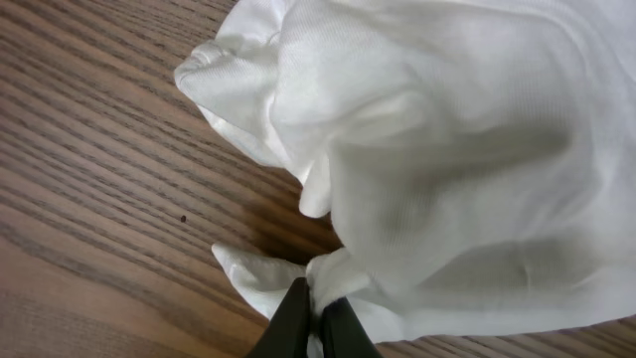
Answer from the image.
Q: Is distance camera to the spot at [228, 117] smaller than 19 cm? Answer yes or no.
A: Yes.
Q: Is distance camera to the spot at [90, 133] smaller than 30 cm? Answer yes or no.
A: Yes.
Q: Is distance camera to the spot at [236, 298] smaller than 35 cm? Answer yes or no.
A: Yes.
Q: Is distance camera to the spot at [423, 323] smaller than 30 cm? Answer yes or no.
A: Yes.
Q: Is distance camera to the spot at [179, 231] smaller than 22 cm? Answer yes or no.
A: Yes.
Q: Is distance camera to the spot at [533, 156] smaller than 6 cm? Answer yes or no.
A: No.
